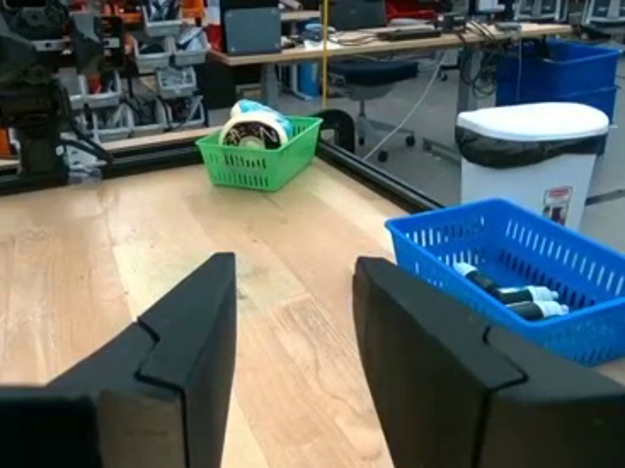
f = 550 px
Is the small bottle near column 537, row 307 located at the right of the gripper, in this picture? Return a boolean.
True
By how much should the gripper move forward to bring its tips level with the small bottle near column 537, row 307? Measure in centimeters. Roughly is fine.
22 centimeters or so.
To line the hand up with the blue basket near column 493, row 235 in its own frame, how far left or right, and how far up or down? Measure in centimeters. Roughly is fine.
The in-plane displacement from the gripper axis to the blue basket near column 493, row 235 amounts to 20 centimeters right and 15 centimeters down.
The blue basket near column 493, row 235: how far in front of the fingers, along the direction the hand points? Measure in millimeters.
310 millimeters along the approach axis.
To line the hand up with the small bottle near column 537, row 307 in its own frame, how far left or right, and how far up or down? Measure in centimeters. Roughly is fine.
It's 19 centimeters right and 15 centimeters down in the gripper's frame.
